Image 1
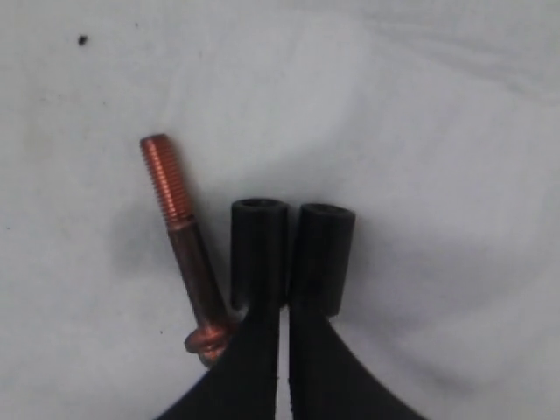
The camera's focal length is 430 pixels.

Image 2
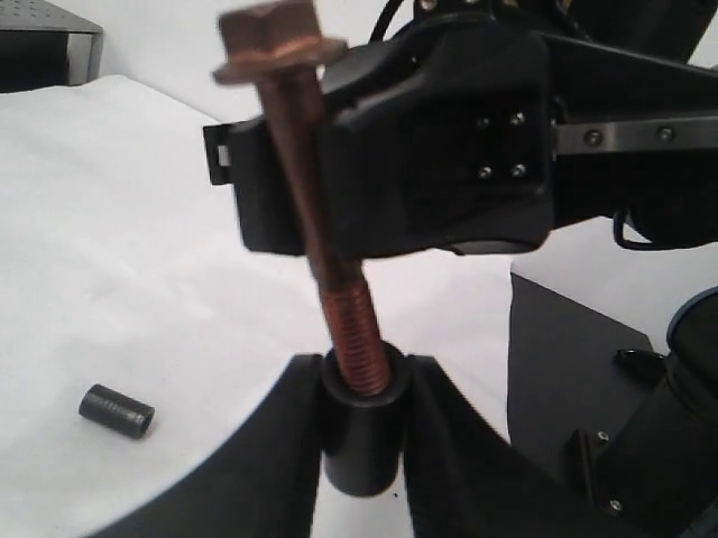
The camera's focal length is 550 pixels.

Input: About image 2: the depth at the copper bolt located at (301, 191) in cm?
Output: about 8.9 cm
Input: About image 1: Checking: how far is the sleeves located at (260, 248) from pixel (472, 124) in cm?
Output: about 8.5 cm
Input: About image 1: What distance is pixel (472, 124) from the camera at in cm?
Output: about 14.8 cm
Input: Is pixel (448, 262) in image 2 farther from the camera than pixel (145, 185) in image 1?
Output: yes
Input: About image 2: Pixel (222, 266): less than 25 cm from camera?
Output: no
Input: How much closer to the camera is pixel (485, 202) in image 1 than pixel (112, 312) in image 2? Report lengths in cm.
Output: 21.6 cm
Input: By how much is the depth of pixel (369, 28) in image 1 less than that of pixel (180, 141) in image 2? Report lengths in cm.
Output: 51.4 cm
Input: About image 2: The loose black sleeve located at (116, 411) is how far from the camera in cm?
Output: about 28.6 cm
